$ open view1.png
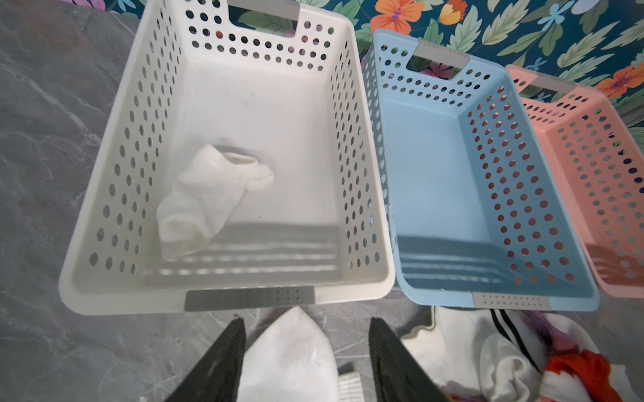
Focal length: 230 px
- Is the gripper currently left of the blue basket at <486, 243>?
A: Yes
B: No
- A
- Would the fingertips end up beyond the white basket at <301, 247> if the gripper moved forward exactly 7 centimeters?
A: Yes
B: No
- B
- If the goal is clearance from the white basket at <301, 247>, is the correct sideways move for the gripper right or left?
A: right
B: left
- A
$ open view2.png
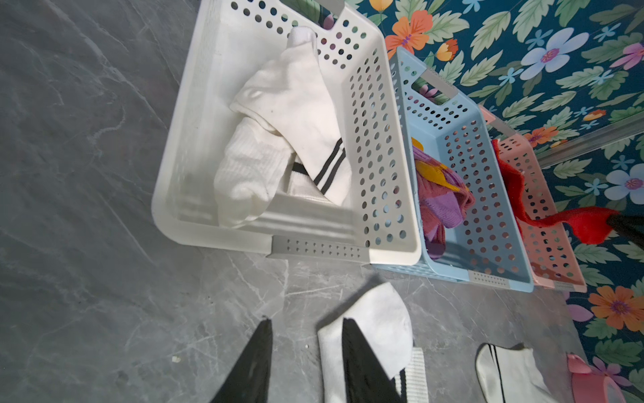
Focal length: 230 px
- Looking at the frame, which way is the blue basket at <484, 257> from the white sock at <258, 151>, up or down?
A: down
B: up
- A
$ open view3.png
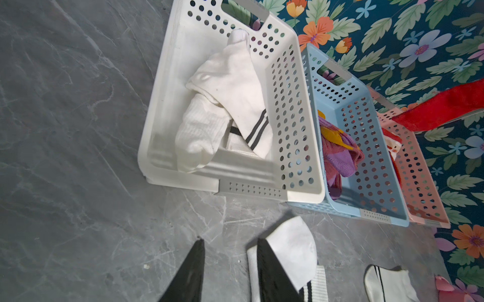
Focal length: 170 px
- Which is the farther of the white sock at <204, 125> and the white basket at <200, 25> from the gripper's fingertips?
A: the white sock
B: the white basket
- B
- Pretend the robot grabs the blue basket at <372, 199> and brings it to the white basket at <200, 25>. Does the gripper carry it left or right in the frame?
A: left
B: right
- A
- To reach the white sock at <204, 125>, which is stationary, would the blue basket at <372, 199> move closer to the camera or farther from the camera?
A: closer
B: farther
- A
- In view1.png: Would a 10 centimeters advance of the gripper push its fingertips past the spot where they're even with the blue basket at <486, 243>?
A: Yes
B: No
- B
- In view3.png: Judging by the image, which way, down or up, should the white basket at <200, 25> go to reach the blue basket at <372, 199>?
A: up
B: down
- B
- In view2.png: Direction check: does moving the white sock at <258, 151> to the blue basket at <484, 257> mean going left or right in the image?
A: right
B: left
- A
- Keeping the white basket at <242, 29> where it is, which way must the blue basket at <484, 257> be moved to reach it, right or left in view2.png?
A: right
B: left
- B
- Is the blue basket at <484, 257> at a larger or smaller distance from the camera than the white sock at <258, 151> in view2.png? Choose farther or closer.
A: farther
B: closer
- A
